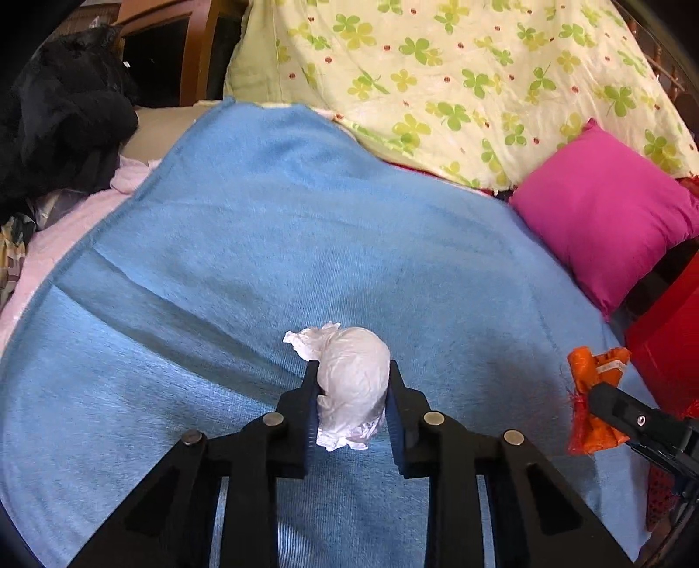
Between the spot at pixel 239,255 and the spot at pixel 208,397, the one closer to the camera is the spot at pixel 208,397.
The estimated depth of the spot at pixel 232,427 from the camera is 4.8 inches.
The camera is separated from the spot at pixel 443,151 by 22.8 inches.
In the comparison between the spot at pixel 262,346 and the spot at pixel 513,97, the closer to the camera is the spot at pixel 262,346.
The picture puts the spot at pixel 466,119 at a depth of 22.7 inches.
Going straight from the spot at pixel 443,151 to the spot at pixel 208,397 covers 27.7 inches.
